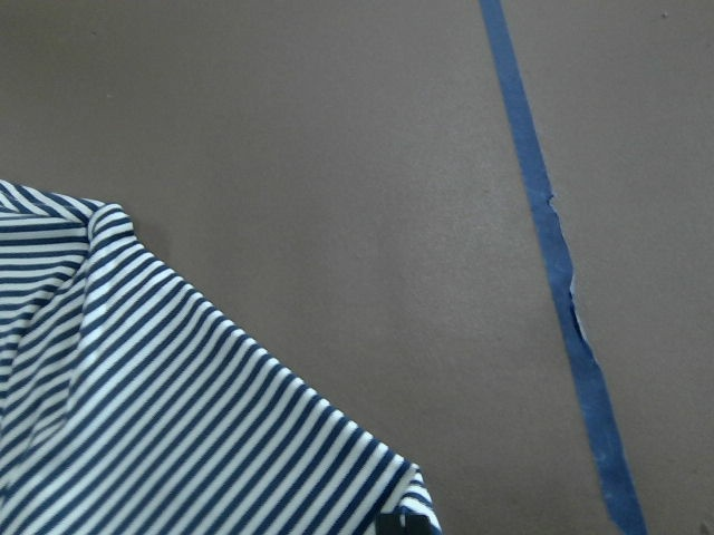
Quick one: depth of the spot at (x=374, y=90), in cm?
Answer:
24.5 centimetres
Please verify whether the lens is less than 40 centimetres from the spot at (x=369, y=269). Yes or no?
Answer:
yes
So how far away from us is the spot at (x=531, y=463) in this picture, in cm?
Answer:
16.8 centimetres
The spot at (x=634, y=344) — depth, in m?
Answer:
0.180 metres
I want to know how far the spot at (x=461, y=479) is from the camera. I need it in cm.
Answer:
16.9 centimetres
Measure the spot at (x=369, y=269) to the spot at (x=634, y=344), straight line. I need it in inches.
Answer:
3.9 inches
